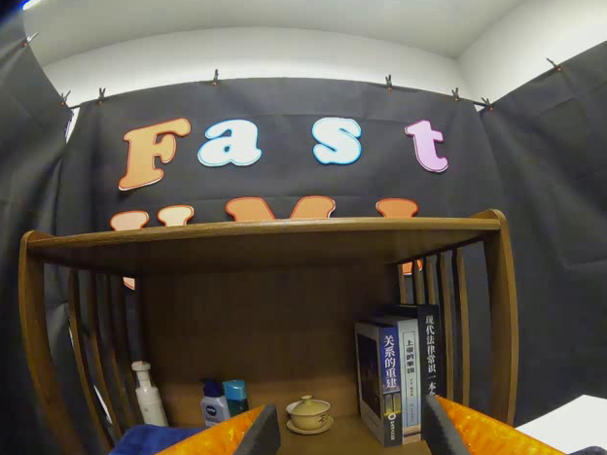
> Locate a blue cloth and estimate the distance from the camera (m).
(149, 443), 0.34 m
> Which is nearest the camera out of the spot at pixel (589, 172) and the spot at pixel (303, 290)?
the spot at pixel (303, 290)
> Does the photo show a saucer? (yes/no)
yes
